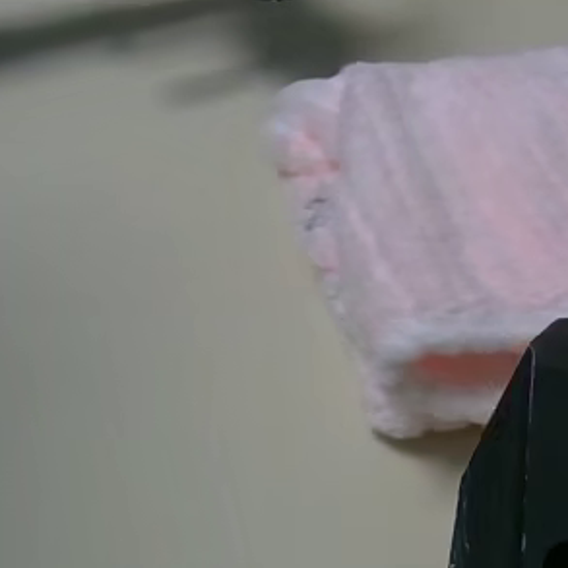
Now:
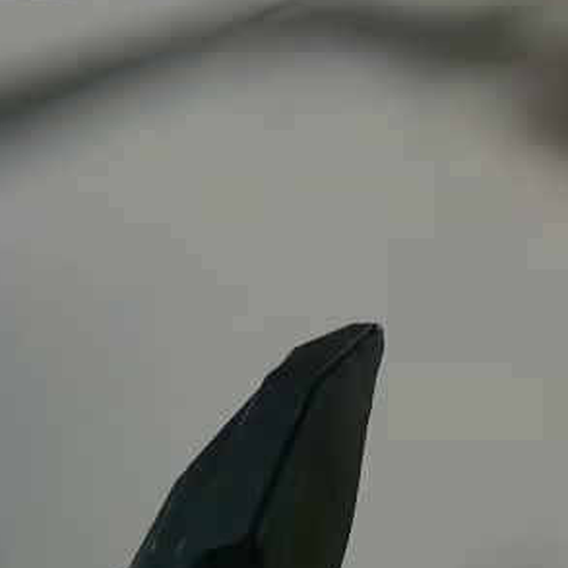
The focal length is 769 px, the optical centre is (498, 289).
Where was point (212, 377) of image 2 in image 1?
[202, 338]
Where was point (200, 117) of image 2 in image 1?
[213, 96]
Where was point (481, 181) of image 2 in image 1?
hidden
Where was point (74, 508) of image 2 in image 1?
[65, 449]
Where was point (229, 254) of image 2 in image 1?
[228, 226]
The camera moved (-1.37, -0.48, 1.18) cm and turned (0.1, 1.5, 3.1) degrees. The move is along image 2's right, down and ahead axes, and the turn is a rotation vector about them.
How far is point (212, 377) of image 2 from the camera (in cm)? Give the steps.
Match in image 1: (202, 338)
Lens distortion: small
With the camera's turn undone = (202, 338) rotated by (-0.1, -1.5, -3.1) degrees = (182, 357)
Disparity in x = 182 - 212 = -30 px
Pixels from centre = 182 - 498 = -316 px
Depth = (focal length * move right - pixels from centre * move ahead) / disparity = (769 * (-1.37) - (-316) * 1.18) / (-30) = (-1053.53 - (-372.88)) / (-30) = -680.65 / (-30) = 22.7 cm
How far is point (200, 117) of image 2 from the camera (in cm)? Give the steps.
Match in image 1: (213, 96)
Lens distortion: small
With the camera's turn undone = (213, 96) rotated by (-0.1, -1.5, -3.1) degrees = (180, 112)
Disparity in x = 180 - 200 = -20 px
Pixels from centre = 180 - 498 = -318 px
Depth = (focal length * move right - pixels from centre * move ahead) / disparity = (769 * (-1.37) - (-318) * 1.18) / (-20) = (-1053.53 - (-375.24)) / (-20) = -678.29 / (-20) = 33.9 cm
